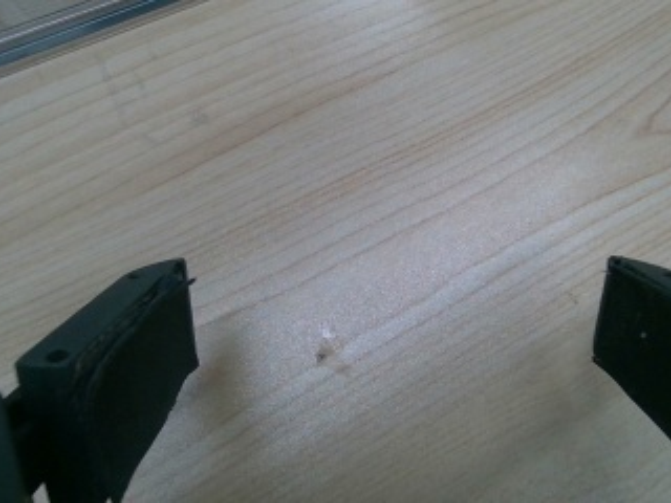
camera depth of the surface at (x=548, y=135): 5.2 in.
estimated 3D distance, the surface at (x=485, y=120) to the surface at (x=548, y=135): 0.7 in.
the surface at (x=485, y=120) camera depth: 5.4 in.
